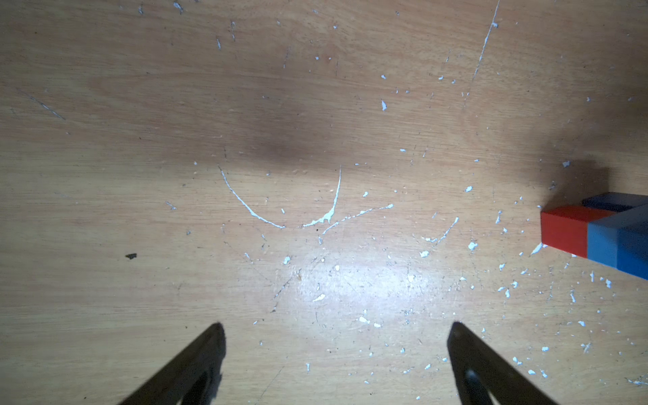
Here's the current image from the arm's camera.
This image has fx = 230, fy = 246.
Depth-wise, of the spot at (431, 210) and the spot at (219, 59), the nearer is the spot at (219, 59).
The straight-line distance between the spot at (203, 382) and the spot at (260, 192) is 12.9 centimetres.
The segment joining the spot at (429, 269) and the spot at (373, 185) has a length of 9.8 centimetres.
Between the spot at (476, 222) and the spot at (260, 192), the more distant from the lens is the spot at (476, 222).
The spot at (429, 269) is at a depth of 22.4 centimetres.
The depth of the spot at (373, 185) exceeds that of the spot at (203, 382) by 11.9 centimetres.
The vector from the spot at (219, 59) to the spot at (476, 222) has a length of 26.1 centimetres.
